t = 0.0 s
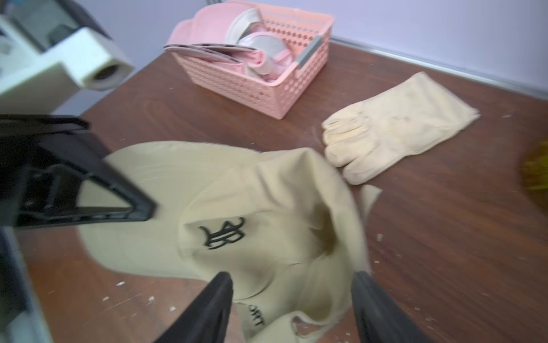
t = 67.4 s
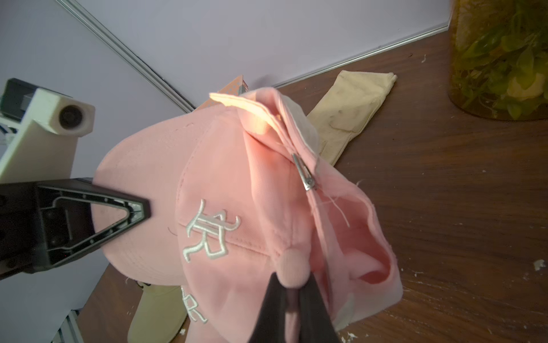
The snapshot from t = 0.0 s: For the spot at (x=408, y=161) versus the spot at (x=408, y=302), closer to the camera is the spot at (x=408, y=302).
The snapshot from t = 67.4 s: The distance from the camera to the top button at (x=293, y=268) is 74 mm.
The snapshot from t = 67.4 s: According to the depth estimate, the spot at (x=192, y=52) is 586 mm from the camera.
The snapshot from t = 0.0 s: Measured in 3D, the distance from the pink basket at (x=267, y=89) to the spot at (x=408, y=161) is 256 mm.
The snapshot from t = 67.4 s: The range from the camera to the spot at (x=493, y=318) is 163 mm.
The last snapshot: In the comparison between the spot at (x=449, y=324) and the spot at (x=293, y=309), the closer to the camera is the spot at (x=293, y=309).
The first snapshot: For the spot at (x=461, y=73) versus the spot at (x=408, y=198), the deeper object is the spot at (x=461, y=73).
